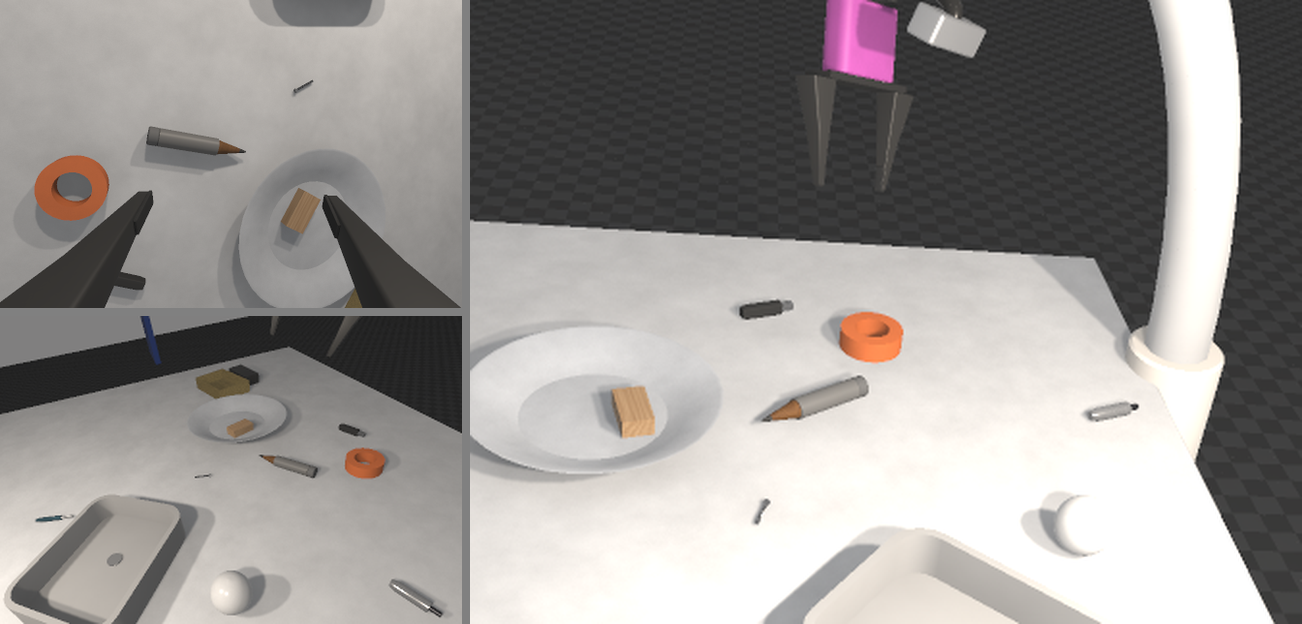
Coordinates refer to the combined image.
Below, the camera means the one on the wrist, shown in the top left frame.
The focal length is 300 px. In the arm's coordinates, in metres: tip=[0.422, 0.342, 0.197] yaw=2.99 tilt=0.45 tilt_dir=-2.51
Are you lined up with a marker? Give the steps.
Marker: at (189, 142)
Where the gripper would land: (180, 147)
Gap right in the picture ≈ 0.008 m
Gap up in the picture ≈ 0.006 m
Picture right, in the arm's axes = (cos(yaw), sin(yaw)) = (cos(2.99), sin(2.99)) = (-0.989, 0.151)
Picture up, in the arm's axes = (-sin(yaw), cos(yaw)) = (-0.151, -0.989)
Move = gap right * picture right + gap up * picture up = 0.008 * (-0.989, 0.151) + 0.006 * (-0.151, -0.989) = (-0.009, -0.005) m
Goal = tip + move = (0.422, 0.342) + (-0.009, -0.005) = (0.413, 0.337) m
Length of the move = sqrt((-0.009)^2 + (-0.005)^2) = 0.010 m
Lined up (within 0.02 m)? 0.010 < 0.02, so yes
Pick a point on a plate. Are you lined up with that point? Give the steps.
Plate: at (315, 254)
Where the gripper would land: (180, 147)
Gap right in the picture ≈ 0.175 m
Gap up in the picture ≈ -0.144 m
Picture right, in the arm's axes = (cos(yaw), sin(yaw)) = (cos(2.99), sin(2.99)) = (-0.989, 0.151)
Picture up, in the arm's axes = (-sin(yaw), cos(yaw)) = (-0.151, -0.989)
Move = gap right * picture right + gap up * picture up = 0.175 * (-0.989, 0.151) + (-0.144) * (-0.151, -0.989) = (-0.151, 0.169) m
Goal = tip + move = (0.422, 0.342) + (-0.151, 0.169) = (0.271, 0.511) m
Length of the move = sqrt((-0.151)^2 + 0.169^2) = 0.227 m
Lined up (within 0.02 m)? 0.227 >= 0.02, so no
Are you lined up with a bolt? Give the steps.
Bolt: at (302, 86)
Where the gripper would land: (180, 147)
Gap right in the picture ≈ 0.142 m
Gap up in the picture ≈ 0.069 m
Picture right, in the arm's axes = (cos(yaw), sin(yaw)) = (cos(2.99), sin(2.99)) = (-0.989, 0.151)
Picture up, in the arm's axes = (-sin(yaw), cos(yaw)) = (-0.151, -0.989)
Move = gap right * picture right + gap up * picture up = 0.142 * (-0.989, 0.151) + 0.069 * (-0.151, -0.989) = (-0.151, -0.047) m
Goal = tip + move = (0.422, 0.342) + (-0.151, -0.047) = (0.271, 0.295) m
Length of the move = sqrt((-0.151)^2 + (-0.047)^2) = 0.158 m
Lined up (within 0.02 m)? 0.158 >= 0.02, so no
